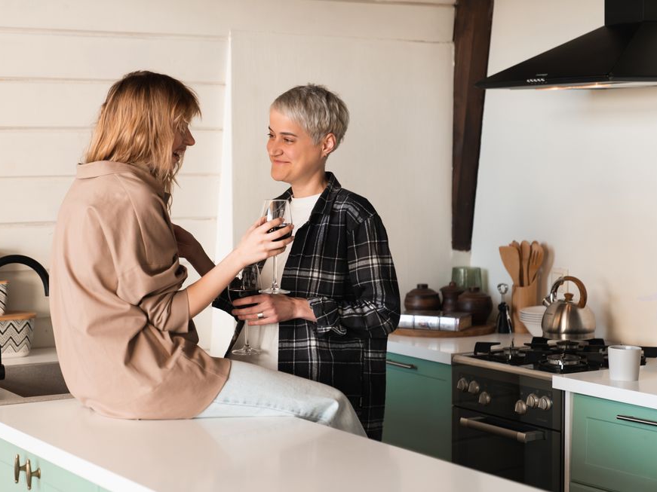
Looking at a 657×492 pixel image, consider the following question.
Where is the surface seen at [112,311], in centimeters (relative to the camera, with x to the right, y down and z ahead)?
(-42, 13, 163)

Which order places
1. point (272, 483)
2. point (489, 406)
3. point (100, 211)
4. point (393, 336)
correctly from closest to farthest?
1. point (272, 483)
2. point (100, 211)
3. point (489, 406)
4. point (393, 336)

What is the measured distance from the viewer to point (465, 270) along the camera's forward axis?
3.87 meters

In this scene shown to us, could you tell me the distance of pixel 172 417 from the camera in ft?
5.66

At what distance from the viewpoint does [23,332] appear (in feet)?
9.69

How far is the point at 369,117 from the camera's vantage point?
366 cm

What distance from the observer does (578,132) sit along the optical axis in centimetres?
347

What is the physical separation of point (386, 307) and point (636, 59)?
1229 millimetres

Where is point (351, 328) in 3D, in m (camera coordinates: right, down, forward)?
(0.06, 0.21, 2.19)

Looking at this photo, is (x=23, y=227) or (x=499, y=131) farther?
(x=499, y=131)

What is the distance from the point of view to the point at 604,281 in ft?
11.1

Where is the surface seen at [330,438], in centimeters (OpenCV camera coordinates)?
(0, 37, 164)

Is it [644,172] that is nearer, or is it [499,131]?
[644,172]

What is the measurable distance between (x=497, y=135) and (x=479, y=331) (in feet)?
2.95

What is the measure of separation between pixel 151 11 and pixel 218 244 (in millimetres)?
927

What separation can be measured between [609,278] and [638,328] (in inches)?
9.0

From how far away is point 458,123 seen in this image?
3872 millimetres

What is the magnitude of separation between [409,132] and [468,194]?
411 millimetres

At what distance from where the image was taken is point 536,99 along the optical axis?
143 inches

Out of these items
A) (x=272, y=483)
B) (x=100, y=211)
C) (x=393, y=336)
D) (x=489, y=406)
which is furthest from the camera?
(x=393, y=336)

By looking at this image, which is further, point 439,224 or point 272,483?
point 439,224

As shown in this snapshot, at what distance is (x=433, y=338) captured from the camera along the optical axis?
3449mm

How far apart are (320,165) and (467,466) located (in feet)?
4.25
